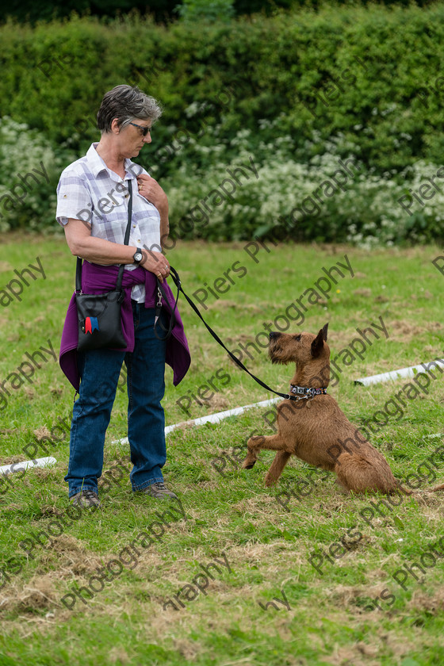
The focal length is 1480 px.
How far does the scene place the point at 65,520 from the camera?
848 centimetres

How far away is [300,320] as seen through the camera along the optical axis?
16781 millimetres

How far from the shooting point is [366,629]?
19.4 ft

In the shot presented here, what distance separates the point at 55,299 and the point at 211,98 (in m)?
10.3

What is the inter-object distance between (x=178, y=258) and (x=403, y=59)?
5860 millimetres

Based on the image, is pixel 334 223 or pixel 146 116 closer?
pixel 146 116

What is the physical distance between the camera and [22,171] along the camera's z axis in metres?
27.6

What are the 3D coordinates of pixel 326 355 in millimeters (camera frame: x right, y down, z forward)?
(612, 133, 8695)

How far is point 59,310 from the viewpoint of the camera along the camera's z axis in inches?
713

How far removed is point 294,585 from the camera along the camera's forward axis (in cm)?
669

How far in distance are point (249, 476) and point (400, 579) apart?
3.02 meters

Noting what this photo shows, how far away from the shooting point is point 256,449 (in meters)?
9.34

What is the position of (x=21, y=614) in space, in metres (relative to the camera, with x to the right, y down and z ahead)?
(-0.88, 1.24, 6.50)

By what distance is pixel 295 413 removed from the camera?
8711mm

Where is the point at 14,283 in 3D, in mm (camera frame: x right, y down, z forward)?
(-2886, -690, 20609)

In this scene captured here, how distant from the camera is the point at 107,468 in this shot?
10094mm

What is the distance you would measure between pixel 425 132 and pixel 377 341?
11.3 m

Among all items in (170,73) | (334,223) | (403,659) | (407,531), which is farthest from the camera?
(170,73)

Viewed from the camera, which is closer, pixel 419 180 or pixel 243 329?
pixel 243 329

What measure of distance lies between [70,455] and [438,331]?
7.36 meters

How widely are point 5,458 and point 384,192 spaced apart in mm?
14712

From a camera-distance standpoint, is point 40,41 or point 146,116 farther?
point 40,41

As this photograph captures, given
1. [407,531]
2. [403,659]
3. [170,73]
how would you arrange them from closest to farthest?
[403,659] → [407,531] → [170,73]
